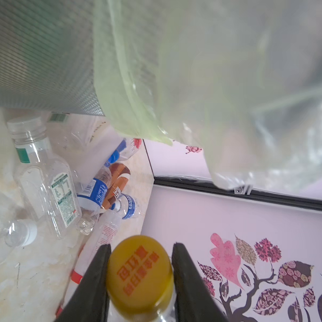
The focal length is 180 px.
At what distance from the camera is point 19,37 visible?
8.6cm

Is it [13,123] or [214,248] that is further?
[214,248]

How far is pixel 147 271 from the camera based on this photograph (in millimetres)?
75

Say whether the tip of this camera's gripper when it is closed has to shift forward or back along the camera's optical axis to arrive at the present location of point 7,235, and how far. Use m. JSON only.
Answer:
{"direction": "forward", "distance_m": 0.125}

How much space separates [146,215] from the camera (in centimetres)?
89.3

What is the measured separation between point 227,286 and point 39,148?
772mm

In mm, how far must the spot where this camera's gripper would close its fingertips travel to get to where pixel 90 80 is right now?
95

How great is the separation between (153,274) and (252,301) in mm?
791

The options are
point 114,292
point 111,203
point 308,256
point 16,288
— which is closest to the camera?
point 114,292

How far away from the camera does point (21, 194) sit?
0.236 metres

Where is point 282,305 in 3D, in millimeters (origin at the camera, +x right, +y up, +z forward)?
(393, -445, 669)

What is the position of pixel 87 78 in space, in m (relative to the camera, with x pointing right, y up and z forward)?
(-0.043, 0.045, 0.098)

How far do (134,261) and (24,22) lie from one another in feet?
0.385

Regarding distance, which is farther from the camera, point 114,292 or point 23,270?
point 23,270

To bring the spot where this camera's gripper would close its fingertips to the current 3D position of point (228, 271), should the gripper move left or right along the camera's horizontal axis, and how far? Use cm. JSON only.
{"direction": "right", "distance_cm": 26.1}

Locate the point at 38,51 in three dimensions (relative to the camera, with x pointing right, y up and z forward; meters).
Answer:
(-0.069, 0.057, 0.091)

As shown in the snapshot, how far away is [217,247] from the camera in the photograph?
78.5cm

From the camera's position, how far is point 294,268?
724mm

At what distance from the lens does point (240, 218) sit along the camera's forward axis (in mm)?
840

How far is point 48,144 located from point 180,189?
2.566 feet

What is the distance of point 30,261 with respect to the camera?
0.864ft

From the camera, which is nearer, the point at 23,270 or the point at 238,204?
the point at 23,270

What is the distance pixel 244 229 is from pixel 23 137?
85.1 centimetres

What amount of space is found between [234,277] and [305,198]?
42.9 cm

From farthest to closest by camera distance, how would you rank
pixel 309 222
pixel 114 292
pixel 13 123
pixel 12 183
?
1. pixel 309 222
2. pixel 12 183
3. pixel 13 123
4. pixel 114 292

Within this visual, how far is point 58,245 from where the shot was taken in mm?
319

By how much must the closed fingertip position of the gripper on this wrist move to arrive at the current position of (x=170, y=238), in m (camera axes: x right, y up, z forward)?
(0.049, -0.272, 0.727)
